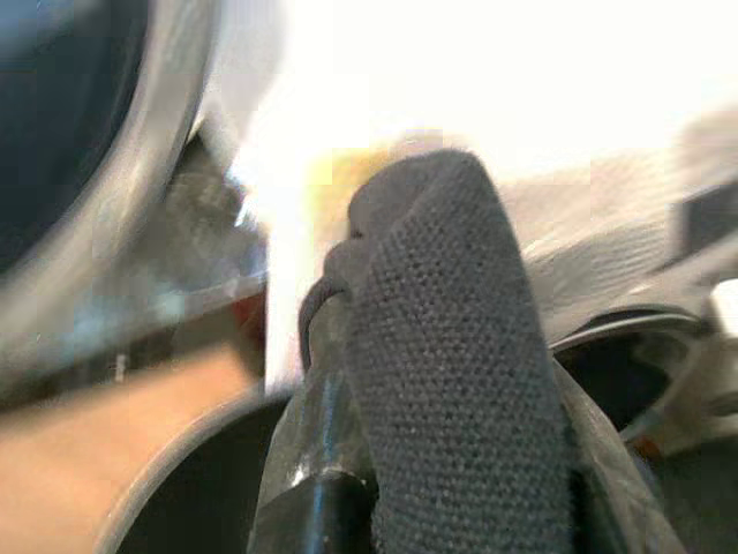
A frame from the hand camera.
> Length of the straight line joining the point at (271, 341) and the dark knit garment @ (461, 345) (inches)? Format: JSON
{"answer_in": 16.3}
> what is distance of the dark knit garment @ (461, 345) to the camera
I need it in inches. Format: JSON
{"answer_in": 2.2}
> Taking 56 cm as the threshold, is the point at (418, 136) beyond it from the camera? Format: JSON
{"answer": false}
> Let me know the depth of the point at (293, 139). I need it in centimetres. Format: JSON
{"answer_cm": 30.0}
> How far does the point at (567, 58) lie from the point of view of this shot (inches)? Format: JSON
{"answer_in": 11.5}
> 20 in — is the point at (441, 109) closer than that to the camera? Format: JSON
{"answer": true}
